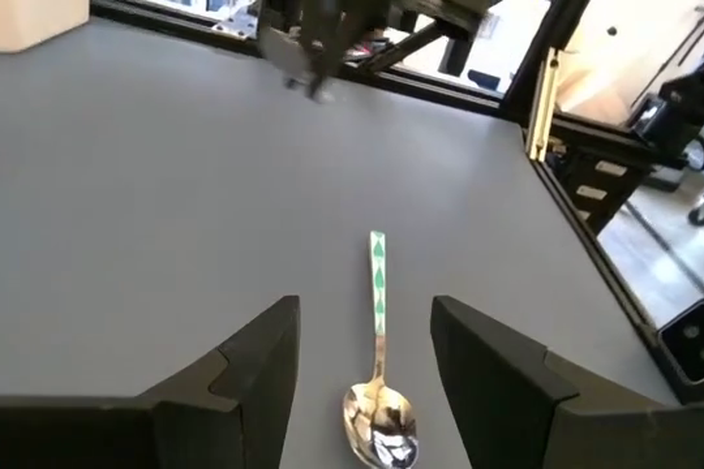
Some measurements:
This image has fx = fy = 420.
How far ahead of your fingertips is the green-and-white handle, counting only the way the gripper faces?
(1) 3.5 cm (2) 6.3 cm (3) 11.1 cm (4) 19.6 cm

(4)

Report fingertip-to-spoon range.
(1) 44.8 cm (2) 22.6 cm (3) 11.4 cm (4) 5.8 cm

(3)

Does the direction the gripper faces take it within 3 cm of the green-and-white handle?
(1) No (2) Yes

(1)

